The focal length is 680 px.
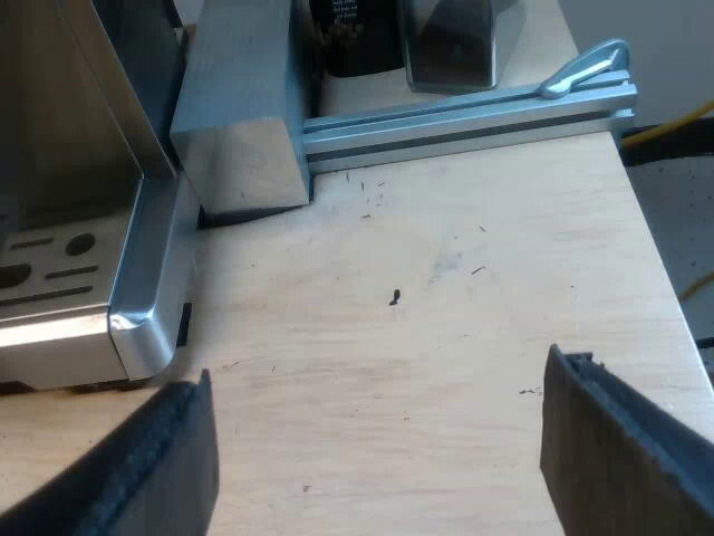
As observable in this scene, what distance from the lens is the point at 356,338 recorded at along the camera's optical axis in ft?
1.37

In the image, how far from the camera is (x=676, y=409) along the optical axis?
0.35m

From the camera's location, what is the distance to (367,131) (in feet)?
1.67

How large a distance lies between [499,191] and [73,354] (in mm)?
296

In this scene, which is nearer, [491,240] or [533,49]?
[491,240]

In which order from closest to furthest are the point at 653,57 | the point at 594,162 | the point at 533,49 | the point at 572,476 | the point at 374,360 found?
the point at 572,476 → the point at 374,360 → the point at 594,162 → the point at 533,49 → the point at 653,57

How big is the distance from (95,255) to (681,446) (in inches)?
15.70

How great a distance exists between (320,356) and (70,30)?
24.0 centimetres

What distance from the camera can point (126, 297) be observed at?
399 millimetres

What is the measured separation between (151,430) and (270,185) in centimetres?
41.1

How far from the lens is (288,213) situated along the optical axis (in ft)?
1.66

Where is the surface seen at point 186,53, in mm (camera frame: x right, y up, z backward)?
(-144, 181, -548)

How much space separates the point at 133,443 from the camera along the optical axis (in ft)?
0.28

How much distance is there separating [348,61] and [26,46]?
275mm

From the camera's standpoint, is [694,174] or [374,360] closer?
[374,360]

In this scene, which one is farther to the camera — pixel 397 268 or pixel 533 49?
pixel 533 49

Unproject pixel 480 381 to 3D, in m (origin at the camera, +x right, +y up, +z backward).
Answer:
(0.063, -0.057, -0.382)

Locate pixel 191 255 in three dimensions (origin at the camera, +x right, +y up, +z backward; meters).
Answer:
(-0.119, 0.017, -0.463)

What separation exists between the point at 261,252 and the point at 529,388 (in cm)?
21.2

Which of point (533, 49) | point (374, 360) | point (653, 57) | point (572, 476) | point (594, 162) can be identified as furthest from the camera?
point (653, 57)

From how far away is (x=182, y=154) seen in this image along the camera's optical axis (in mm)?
465

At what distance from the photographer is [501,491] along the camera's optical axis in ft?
1.11

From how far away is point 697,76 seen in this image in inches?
51.19
